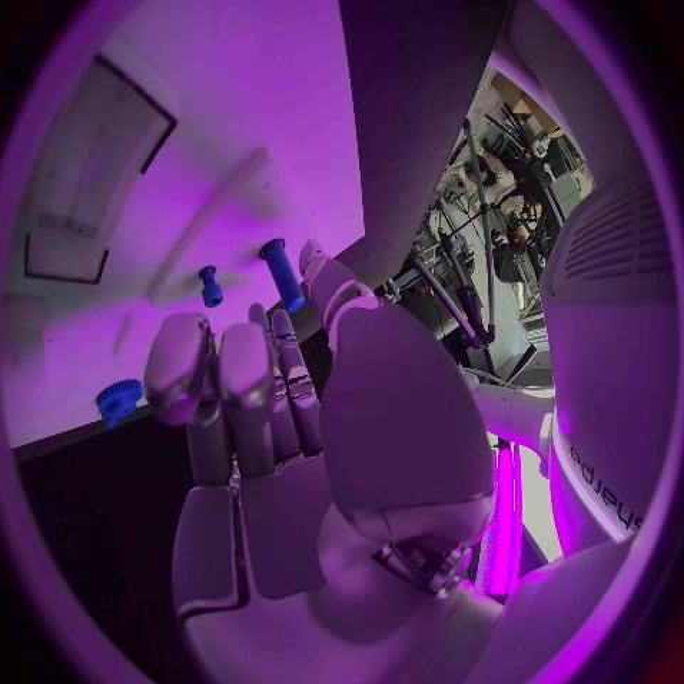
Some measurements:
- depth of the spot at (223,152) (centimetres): 6
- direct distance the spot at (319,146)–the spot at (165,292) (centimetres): 12
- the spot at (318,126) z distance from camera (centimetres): 8
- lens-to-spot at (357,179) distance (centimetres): 13
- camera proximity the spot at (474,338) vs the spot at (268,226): spot at (268,226)
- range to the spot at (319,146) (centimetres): 9
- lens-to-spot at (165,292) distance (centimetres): 9
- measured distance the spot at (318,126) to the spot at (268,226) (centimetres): 6
